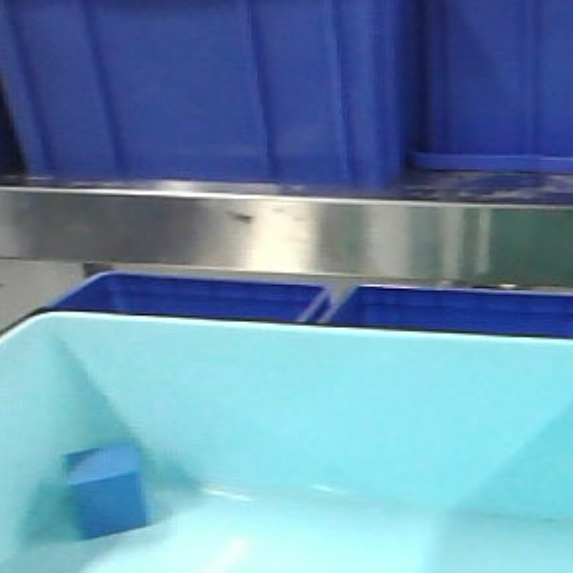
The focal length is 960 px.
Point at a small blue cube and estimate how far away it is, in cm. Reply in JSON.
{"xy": [110, 494], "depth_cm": 49.5}
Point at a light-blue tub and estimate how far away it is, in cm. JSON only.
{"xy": [390, 398], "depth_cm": 49.3}
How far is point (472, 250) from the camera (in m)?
0.693
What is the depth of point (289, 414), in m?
0.511
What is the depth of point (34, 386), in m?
0.498
